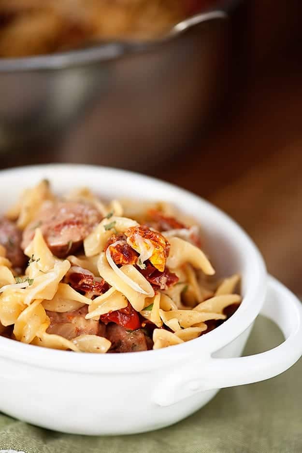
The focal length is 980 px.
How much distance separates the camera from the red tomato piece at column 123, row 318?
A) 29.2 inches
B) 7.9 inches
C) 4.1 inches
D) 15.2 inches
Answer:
D
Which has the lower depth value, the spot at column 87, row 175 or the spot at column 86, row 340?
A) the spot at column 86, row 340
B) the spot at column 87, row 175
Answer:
A
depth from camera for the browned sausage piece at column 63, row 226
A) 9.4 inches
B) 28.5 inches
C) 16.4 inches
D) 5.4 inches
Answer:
C
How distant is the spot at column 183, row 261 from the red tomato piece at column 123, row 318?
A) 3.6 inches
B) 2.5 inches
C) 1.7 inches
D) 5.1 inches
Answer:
C
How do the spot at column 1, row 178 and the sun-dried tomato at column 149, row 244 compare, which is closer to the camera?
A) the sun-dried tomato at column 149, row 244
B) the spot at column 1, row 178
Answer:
A
